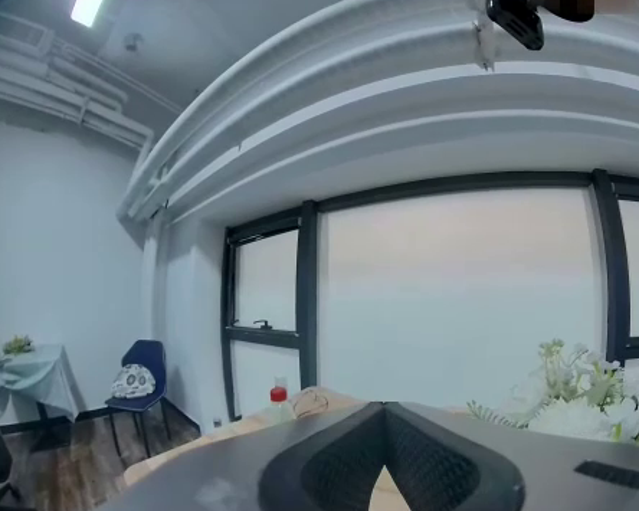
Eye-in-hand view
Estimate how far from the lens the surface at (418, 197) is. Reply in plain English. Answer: About 108.1 cm from the camera.
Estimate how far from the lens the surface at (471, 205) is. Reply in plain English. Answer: About 91.5 cm from the camera.
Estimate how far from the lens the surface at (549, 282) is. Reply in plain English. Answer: About 62.9 cm from the camera.
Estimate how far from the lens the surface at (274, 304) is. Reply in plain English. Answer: About 150.9 cm from the camera.
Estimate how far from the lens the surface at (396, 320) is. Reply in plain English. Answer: About 101.2 cm from the camera.
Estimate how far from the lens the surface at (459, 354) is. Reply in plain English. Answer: About 79.4 cm from the camera.
